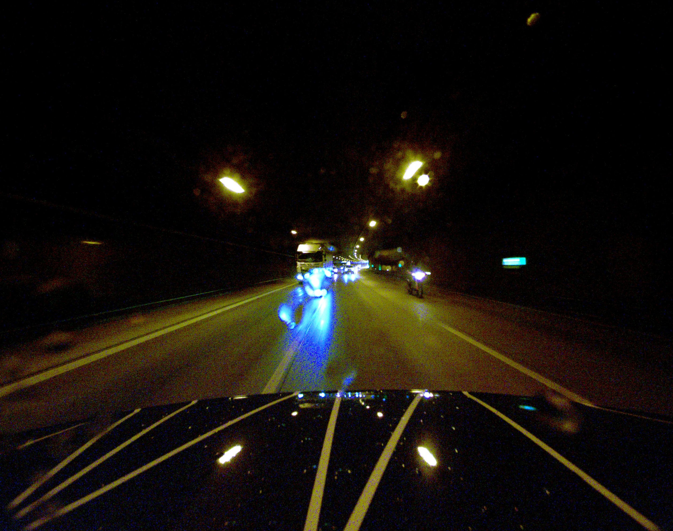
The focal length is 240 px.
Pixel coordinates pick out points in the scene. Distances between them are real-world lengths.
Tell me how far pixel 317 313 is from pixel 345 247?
36.6 meters

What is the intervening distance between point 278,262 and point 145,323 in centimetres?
2470

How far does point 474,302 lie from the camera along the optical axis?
9.70 meters

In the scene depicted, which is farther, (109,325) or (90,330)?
(109,325)

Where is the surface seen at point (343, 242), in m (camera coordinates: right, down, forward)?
(0.99, -3.29, 33.92)

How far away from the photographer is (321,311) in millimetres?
9035

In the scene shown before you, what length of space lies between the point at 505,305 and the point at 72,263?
14828 millimetres

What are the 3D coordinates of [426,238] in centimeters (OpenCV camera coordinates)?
(786, -238, 2100)

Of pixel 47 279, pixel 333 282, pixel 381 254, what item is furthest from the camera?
pixel 381 254

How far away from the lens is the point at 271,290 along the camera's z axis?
18117mm

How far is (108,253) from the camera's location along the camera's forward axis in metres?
9.03

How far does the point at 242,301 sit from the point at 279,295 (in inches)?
110

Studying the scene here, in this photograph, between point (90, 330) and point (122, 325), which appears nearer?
point (90, 330)

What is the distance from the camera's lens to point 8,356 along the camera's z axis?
522cm

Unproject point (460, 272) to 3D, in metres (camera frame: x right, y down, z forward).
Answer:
(7.92, 0.44, 15.33)

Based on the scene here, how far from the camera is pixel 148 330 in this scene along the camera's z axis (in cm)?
702

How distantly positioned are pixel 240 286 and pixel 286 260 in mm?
17016

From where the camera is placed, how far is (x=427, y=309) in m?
8.74

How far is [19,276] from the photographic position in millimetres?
6531

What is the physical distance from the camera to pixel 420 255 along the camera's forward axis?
22.8 metres

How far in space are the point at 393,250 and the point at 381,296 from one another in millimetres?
23309

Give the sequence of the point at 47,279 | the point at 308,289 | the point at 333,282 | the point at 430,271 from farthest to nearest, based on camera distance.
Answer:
1. the point at 333,282
2. the point at 430,271
3. the point at 308,289
4. the point at 47,279

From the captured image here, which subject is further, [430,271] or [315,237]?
[315,237]
